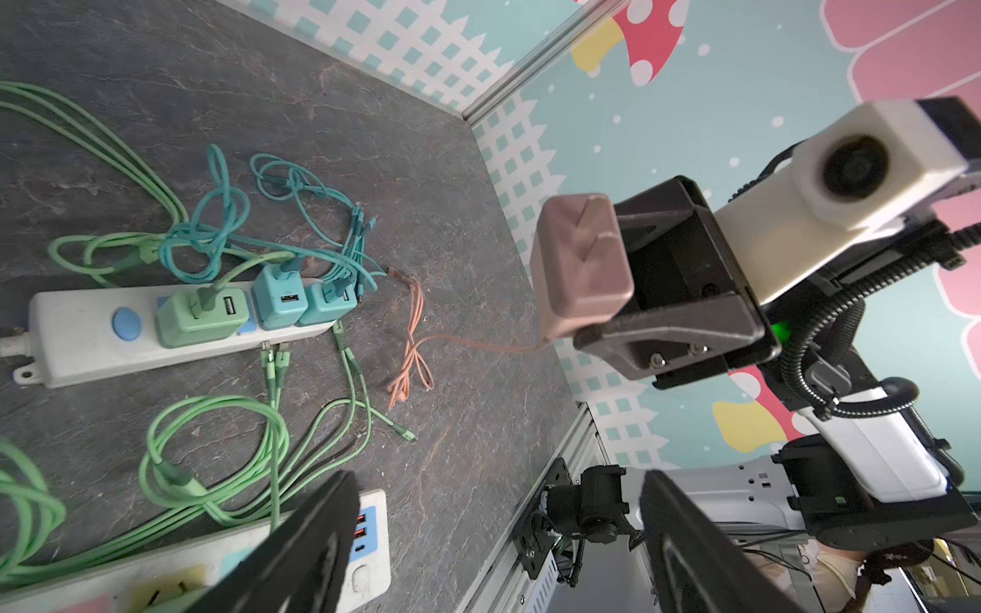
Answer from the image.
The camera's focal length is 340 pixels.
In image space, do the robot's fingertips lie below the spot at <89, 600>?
No.

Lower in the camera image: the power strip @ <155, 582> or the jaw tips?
The power strip @ <155, 582> is lower in the camera image.

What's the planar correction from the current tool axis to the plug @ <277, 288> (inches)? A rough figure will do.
It's 7 inches to the left and 1 inch down in the gripper's frame.

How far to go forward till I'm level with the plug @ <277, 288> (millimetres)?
Something like 184 millimetres.

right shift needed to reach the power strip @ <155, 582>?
no

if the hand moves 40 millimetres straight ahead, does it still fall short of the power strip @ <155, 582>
yes

